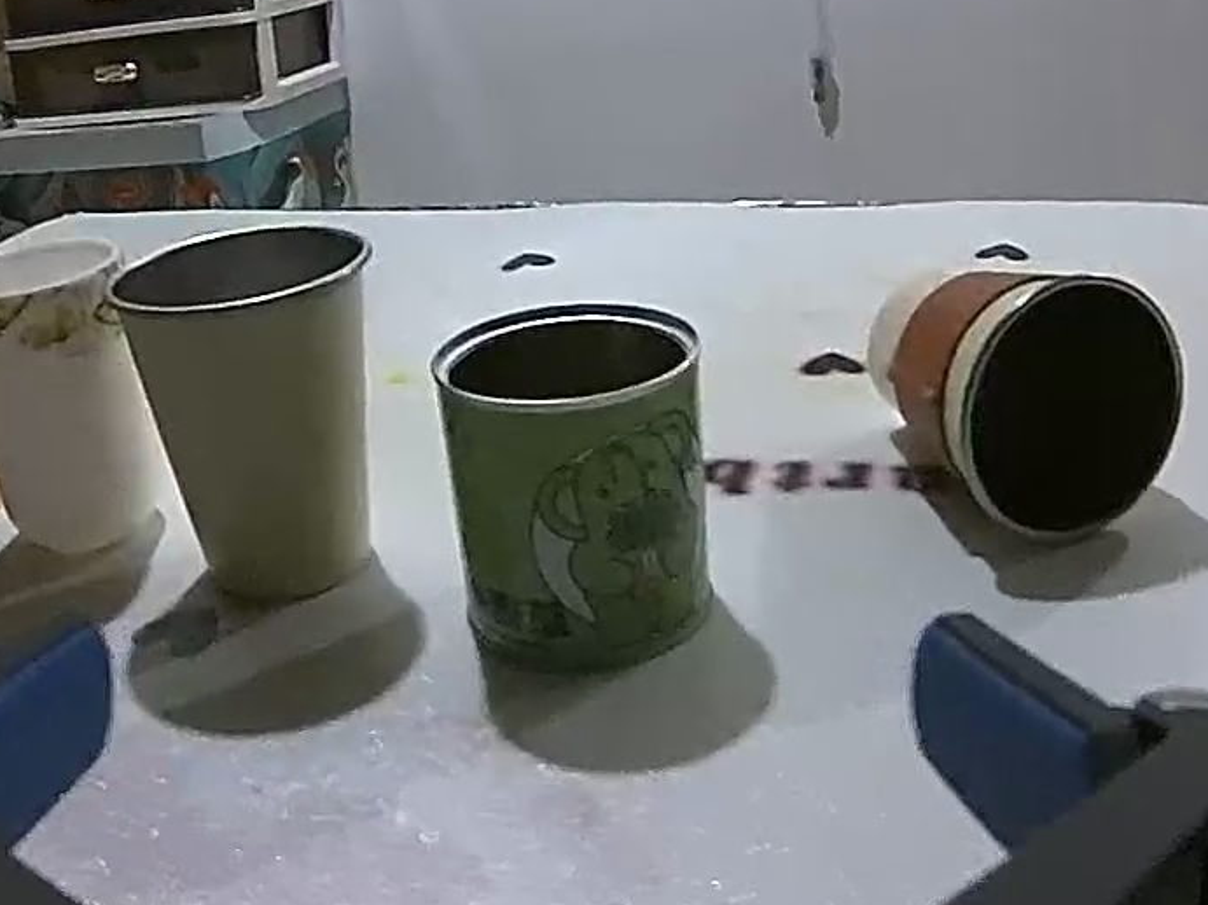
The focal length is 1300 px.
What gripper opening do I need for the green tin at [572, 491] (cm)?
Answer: About 6.8 centimetres
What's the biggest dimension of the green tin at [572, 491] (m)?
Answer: About 0.109 metres
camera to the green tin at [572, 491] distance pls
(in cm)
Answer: About 32.9 centimetres
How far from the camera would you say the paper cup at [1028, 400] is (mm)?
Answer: About 374 millimetres
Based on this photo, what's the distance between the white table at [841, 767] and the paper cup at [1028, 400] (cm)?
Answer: About 13.8 centimetres
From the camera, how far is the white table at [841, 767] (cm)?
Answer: About 29.4 centimetres
